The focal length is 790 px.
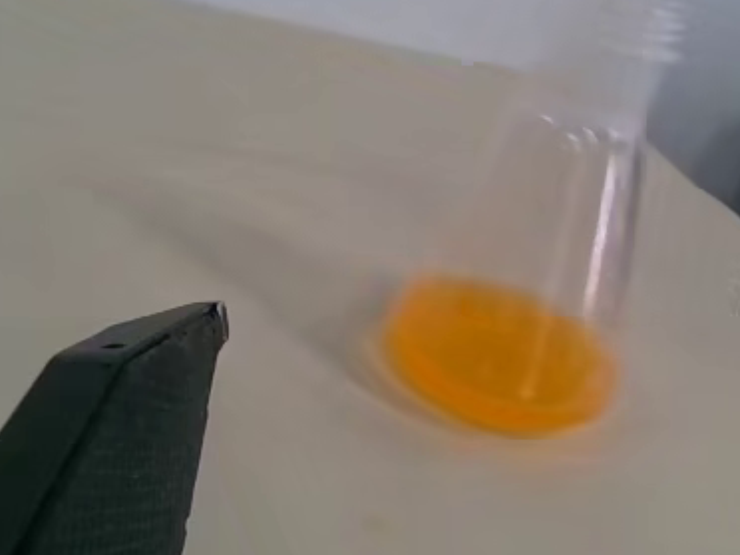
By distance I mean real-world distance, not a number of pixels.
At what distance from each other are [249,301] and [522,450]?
13.5 cm

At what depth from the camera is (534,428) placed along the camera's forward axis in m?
0.305

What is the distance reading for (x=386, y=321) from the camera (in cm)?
35.4

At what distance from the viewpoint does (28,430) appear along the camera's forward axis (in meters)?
0.068

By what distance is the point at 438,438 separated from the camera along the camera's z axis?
11.67 inches

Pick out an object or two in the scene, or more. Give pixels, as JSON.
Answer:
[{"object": "clear flask", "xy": [577, 185]}]

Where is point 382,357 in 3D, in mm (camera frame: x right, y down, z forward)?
(6, 33, 333)

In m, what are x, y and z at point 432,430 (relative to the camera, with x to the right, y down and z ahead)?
(0.024, 0.059, 0.300)

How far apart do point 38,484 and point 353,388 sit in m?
0.253

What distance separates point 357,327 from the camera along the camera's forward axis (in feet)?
1.144

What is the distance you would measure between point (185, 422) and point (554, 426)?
9.47 inches

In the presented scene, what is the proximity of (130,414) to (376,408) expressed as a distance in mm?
235

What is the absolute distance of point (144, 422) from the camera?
0.258ft

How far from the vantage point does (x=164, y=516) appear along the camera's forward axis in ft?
0.274

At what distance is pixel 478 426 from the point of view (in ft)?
1.003
